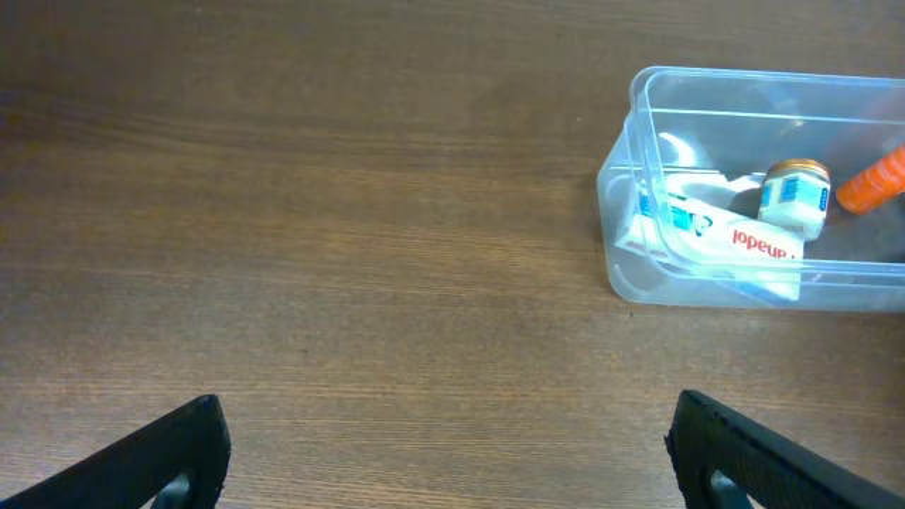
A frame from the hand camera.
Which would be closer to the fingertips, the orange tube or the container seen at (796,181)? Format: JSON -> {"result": "container"}
